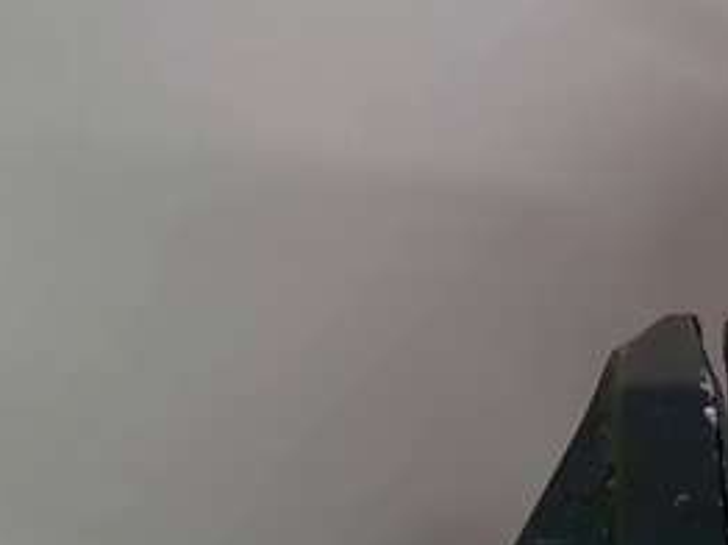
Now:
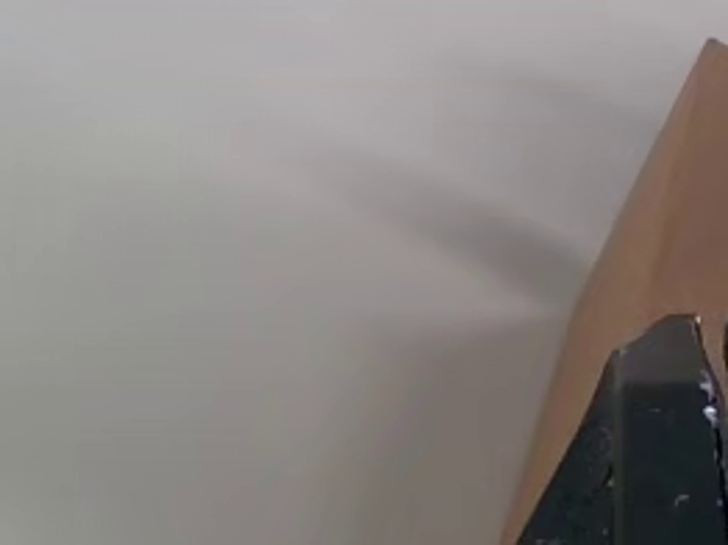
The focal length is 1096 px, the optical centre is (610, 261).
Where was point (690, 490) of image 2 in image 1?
on the gripper
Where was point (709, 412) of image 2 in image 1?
on the gripper
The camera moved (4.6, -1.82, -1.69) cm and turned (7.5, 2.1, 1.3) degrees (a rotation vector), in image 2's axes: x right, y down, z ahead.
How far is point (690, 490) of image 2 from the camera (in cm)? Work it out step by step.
In image 1: it moves with the camera, so can't triangulate
Depth by eye ≈ 6.7 cm
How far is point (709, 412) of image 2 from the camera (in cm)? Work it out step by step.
In image 1: it moves with the camera, so can't triangulate
Depth by eye ≈ 7.4 cm
